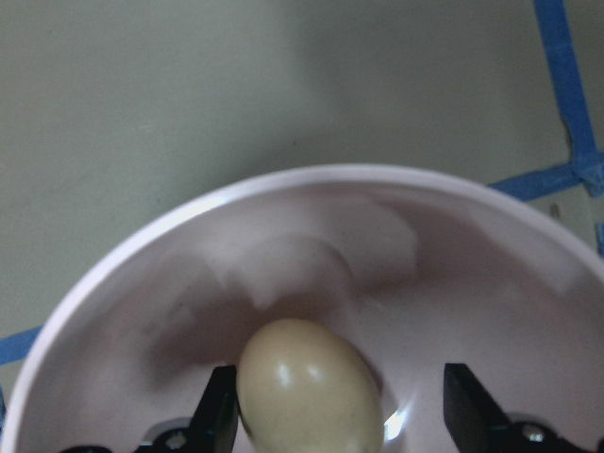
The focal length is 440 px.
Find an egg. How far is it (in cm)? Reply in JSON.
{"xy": [307, 392], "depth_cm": 12.8}
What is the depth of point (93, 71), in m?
0.149
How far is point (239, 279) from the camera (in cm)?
15.3
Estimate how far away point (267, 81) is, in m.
0.150
